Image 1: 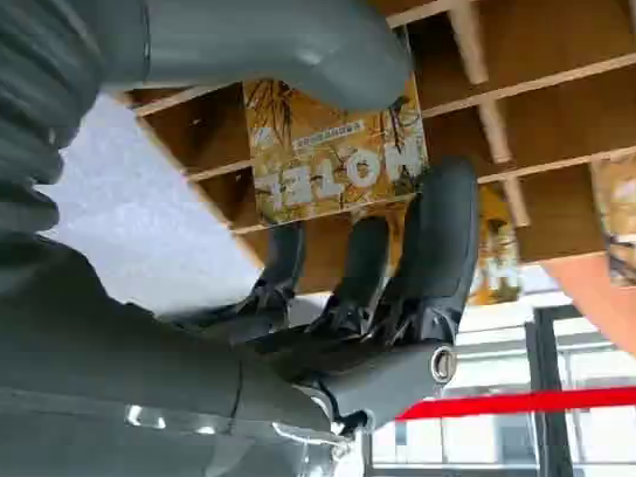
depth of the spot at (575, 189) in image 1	14 cm
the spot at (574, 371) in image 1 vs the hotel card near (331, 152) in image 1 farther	the spot at (574, 371) in image 1
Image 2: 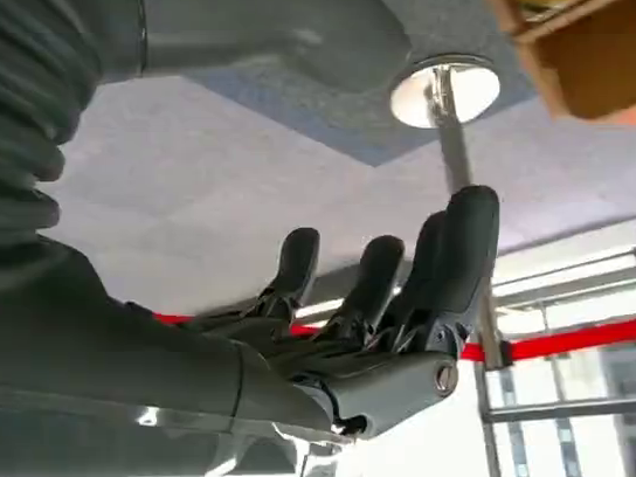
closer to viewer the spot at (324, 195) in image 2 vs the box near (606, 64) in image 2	the box near (606, 64) in image 2
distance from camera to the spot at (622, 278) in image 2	220 cm
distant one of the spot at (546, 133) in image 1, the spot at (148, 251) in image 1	the spot at (148, 251) in image 1
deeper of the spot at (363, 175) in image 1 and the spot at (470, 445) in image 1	the spot at (470, 445) in image 1
